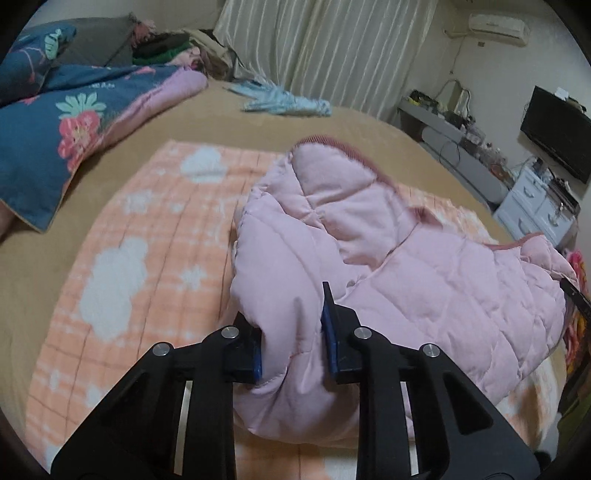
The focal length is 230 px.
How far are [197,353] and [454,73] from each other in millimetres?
3260

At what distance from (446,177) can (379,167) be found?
51.2cm

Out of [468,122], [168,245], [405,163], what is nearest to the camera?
[168,245]

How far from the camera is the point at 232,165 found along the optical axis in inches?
17.06

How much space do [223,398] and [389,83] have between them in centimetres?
294.0

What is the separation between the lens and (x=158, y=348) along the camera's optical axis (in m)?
0.06

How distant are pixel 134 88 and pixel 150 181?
0.40 meters

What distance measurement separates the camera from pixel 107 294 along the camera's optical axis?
0.630 ft

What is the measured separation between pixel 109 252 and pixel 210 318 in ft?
0.57

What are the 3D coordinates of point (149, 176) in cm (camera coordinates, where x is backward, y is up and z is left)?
(-35.5, 11.2, 27.4)

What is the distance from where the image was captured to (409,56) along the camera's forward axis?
1786 mm

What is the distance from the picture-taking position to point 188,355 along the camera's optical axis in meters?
0.07

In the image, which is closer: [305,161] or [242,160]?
[305,161]

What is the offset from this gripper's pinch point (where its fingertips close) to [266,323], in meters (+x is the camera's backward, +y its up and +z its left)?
(0.052, 0.003, 0.010)

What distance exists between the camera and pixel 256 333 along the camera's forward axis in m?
0.08

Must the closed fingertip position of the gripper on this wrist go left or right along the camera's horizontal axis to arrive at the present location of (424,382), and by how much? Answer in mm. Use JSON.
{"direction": "right", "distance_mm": 40}

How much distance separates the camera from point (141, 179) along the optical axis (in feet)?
1.13

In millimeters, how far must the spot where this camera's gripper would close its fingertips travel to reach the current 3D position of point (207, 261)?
177

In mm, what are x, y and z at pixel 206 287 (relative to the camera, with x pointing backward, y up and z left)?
(-242, -59, 102)

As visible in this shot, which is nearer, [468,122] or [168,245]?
[168,245]

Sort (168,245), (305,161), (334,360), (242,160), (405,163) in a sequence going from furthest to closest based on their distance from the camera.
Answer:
(405,163)
(242,160)
(168,245)
(305,161)
(334,360)

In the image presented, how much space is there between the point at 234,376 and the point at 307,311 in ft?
0.13

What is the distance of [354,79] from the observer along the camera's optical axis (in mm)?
2051

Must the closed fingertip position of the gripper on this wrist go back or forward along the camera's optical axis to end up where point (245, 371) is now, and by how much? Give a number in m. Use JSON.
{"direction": "back", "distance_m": 0.068}

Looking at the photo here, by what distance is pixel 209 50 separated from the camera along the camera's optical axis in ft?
4.36

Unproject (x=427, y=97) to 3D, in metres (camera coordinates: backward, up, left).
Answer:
(-2.100, 1.724, -1.653)

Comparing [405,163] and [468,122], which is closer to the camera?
[405,163]
